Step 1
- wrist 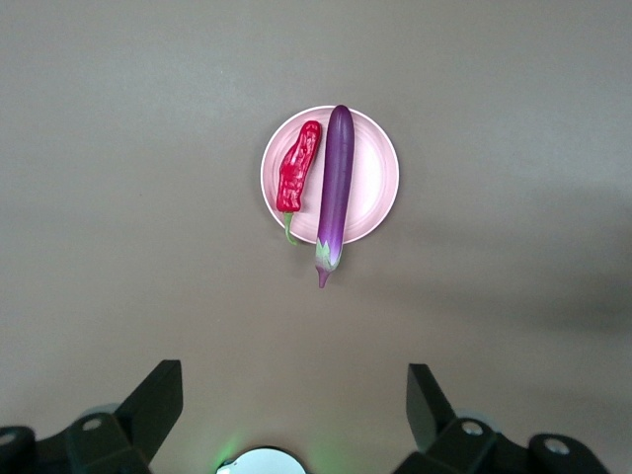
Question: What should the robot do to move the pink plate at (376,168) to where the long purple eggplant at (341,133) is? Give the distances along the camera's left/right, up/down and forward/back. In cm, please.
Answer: Left by 5.4 cm; up by 3.7 cm; back by 4.6 cm

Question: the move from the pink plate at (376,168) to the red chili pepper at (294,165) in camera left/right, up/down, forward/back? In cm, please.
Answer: Left by 11.8 cm; up by 0.1 cm; back by 1.7 cm

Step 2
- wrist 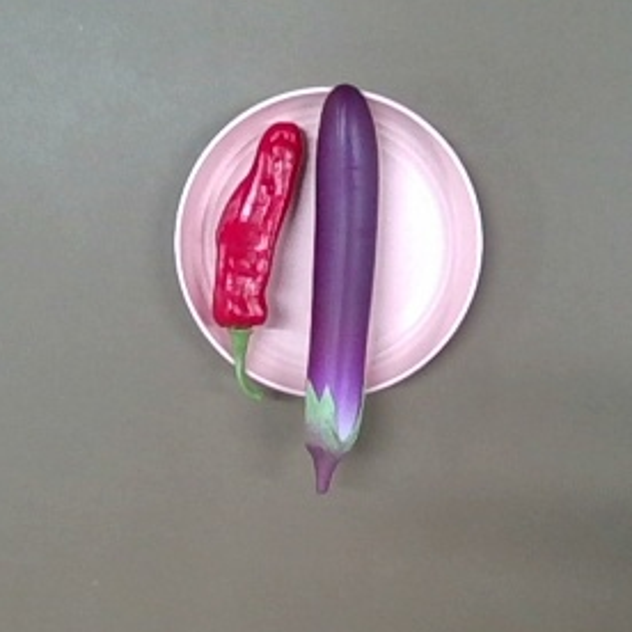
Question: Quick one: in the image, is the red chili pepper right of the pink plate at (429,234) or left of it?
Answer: Left

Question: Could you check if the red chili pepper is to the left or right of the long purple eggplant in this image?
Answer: Left

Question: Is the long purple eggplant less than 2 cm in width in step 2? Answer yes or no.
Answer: No

